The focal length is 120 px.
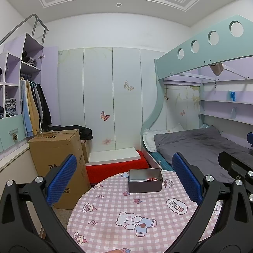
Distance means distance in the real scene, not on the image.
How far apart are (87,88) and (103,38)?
2.540 feet

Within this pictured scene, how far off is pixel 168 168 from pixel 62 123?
1.399 meters

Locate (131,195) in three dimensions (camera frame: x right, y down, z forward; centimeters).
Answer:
(2.2, 29.1, 44.9)

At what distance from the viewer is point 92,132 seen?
1.593 m

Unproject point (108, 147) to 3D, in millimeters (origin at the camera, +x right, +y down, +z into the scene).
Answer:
(-255, 307, 1686)

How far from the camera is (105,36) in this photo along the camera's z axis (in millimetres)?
1348

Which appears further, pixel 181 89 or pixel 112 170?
pixel 181 89

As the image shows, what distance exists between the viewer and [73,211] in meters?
0.336

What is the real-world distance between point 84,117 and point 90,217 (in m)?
1.354

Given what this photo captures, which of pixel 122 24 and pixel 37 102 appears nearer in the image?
pixel 37 102

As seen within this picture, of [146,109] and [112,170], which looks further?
[146,109]

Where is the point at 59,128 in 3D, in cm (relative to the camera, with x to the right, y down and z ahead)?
(-88.1, 3.1, 140.8)

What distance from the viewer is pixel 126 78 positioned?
1534mm

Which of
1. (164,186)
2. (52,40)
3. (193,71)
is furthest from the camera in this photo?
(193,71)

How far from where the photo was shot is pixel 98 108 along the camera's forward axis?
1.545 meters

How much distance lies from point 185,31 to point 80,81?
2108 mm

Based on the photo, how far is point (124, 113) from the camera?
5.359 ft

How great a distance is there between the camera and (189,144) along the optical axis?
1.308m

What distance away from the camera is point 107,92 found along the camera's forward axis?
5.008 ft

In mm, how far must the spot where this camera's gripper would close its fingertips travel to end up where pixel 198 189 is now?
88

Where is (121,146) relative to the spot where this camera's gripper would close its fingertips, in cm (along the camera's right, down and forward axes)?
(-7.4, 25.3, 158.7)

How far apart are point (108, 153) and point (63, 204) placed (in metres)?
0.902

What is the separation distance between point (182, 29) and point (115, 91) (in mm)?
1824

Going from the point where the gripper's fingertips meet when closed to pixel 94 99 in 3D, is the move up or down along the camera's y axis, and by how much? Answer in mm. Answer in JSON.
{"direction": "up", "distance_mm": 383}

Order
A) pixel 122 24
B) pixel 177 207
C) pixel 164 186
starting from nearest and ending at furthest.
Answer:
pixel 177 207 → pixel 164 186 → pixel 122 24

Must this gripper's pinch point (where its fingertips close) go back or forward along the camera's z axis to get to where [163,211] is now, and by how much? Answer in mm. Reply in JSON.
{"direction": "forward", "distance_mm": 210}

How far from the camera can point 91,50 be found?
4.447 ft
